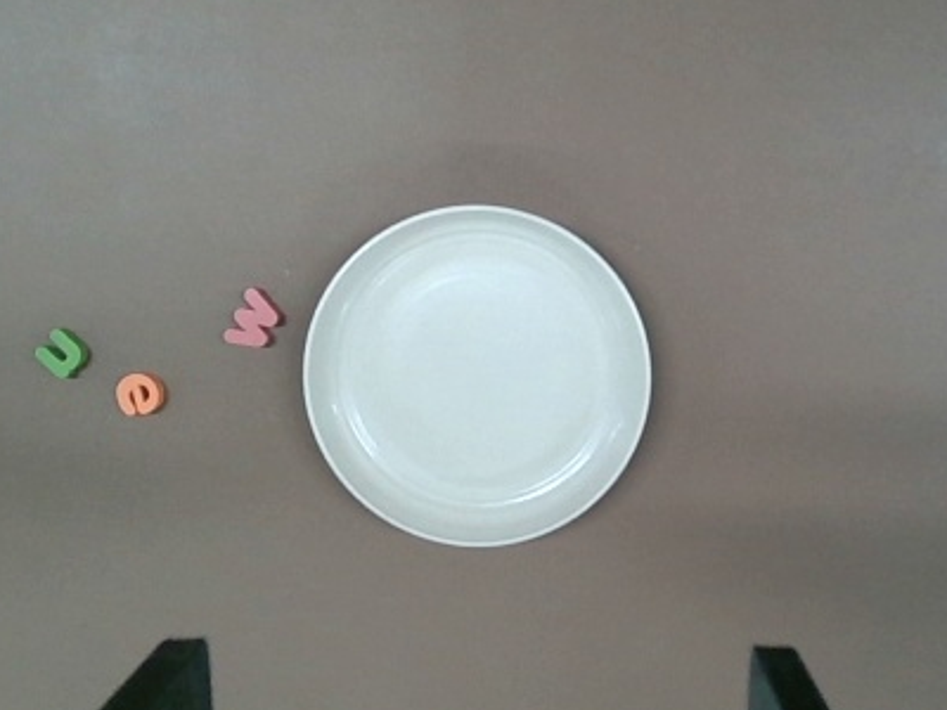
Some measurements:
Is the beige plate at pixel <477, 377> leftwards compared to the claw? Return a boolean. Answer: True
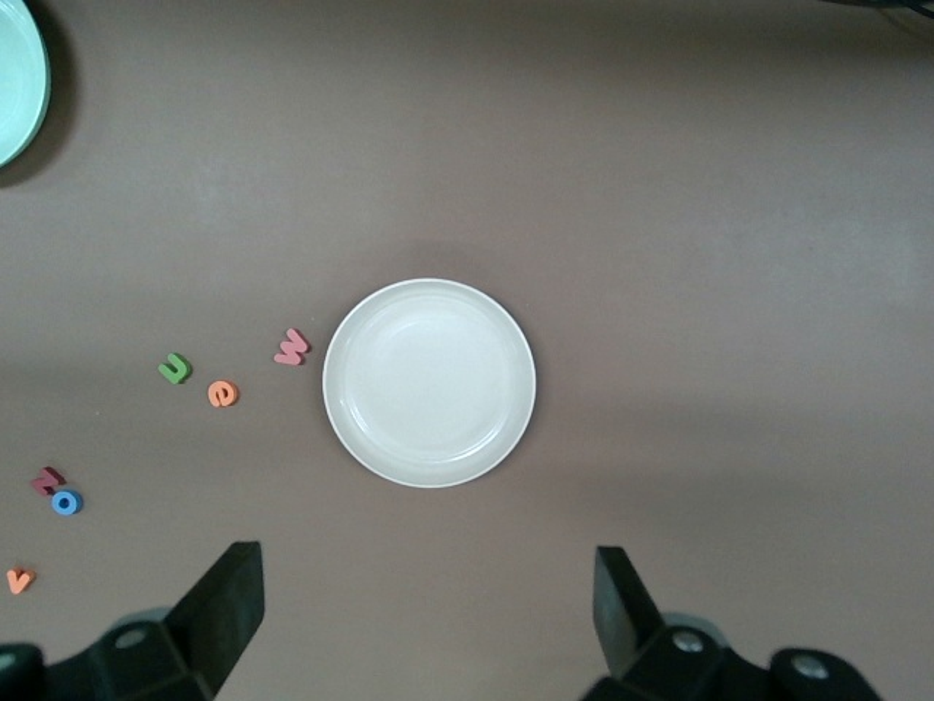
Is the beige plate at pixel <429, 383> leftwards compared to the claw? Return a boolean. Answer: True
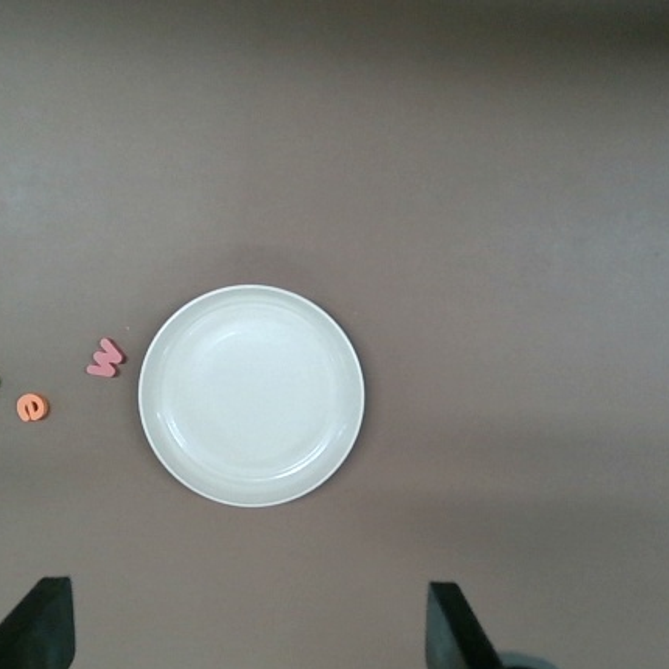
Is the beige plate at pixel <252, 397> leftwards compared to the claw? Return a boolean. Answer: True
